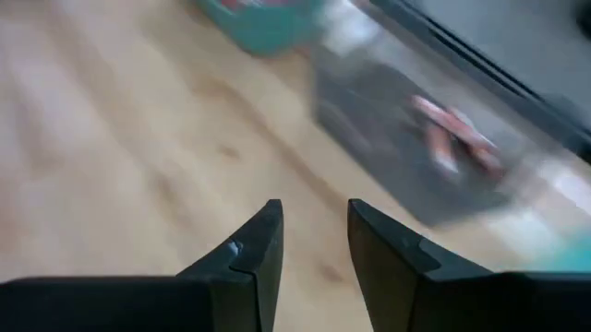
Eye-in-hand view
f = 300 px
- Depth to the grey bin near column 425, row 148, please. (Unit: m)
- 0.291 m
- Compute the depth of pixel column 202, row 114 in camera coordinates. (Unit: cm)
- 30.3 cm
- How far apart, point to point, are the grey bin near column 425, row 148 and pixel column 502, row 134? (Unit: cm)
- 8.5 cm
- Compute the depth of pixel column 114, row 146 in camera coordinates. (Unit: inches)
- 11.1 in
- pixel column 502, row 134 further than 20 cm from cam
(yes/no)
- yes
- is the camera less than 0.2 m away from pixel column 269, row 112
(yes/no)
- no
